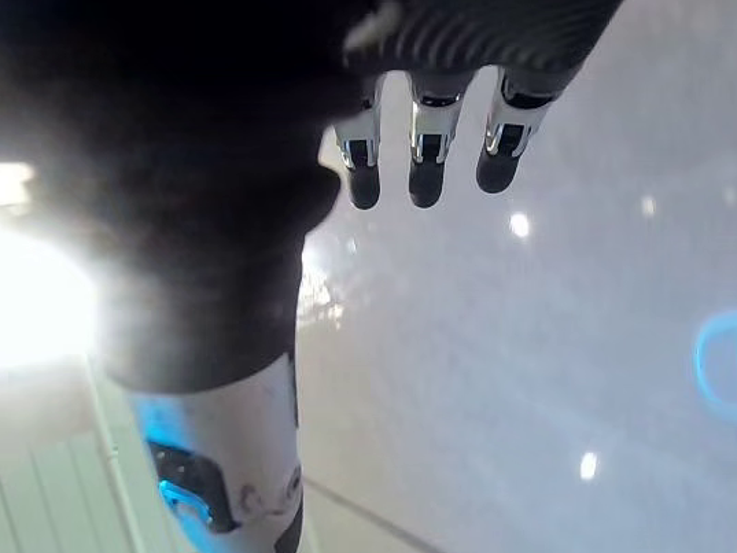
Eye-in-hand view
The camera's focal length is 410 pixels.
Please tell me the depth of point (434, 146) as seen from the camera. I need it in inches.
Close to 7.1 in.
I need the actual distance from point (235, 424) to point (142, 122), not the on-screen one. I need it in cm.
Straight line: 4.3 cm.
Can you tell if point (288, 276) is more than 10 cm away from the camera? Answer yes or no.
No
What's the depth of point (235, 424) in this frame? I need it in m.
0.062 m, roughly.
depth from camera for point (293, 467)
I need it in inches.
The depth is 3.4 in.
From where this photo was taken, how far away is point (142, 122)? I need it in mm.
Its depth is about 43 mm.
